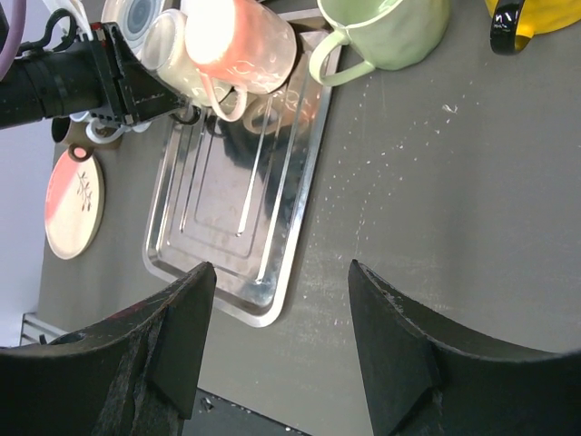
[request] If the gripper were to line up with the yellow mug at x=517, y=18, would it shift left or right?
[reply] right
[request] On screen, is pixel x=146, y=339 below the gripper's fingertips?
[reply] yes
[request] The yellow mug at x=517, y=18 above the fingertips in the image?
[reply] yes
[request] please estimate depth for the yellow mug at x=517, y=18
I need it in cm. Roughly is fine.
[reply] approximately 21 cm
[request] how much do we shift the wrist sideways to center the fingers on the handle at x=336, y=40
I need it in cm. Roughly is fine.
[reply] 4 cm right
